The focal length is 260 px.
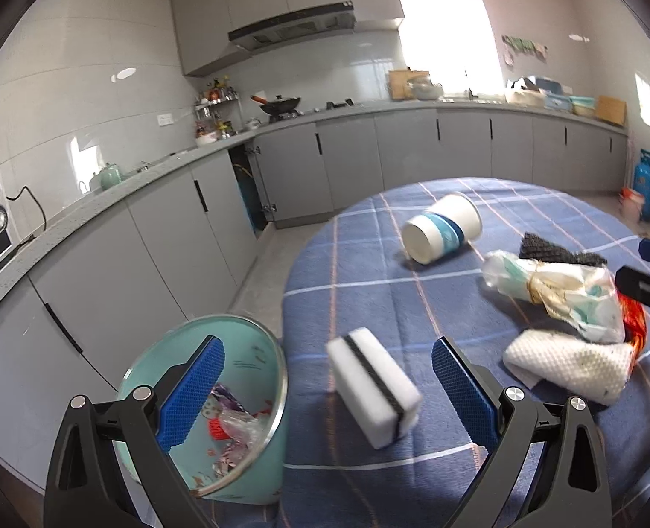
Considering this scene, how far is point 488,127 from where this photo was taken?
1418mm

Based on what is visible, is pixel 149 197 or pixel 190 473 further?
pixel 149 197

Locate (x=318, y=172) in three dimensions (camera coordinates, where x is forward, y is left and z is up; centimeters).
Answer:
(174.3, 4.8, 63.4)

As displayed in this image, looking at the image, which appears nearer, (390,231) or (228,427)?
(228,427)

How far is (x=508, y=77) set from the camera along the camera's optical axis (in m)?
1.527

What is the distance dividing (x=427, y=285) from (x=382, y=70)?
2243 millimetres

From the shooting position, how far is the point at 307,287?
0.286m

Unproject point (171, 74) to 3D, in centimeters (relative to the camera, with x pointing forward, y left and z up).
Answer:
(137.7, 119.8, 147.5)

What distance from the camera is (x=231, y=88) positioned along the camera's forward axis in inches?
71.52

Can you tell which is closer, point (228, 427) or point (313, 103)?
point (228, 427)

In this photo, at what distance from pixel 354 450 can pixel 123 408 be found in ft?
0.443

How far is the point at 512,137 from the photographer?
4.645 feet

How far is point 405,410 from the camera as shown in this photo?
0.326ft

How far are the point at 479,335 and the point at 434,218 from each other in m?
0.140

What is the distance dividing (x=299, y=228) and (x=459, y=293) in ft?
5.746

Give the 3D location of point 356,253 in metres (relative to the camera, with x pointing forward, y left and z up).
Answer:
(0.329, -0.039, 0.013)

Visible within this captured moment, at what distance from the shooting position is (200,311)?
0.948 metres

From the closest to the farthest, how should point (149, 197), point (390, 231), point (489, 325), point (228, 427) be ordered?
point (489, 325), point (228, 427), point (390, 231), point (149, 197)

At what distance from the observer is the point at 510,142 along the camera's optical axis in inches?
56.78

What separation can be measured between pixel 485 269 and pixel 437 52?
2.402 m

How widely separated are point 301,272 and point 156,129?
1.765 m

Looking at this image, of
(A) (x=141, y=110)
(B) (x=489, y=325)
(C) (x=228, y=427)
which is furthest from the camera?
(A) (x=141, y=110)

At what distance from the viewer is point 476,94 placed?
1.655 metres
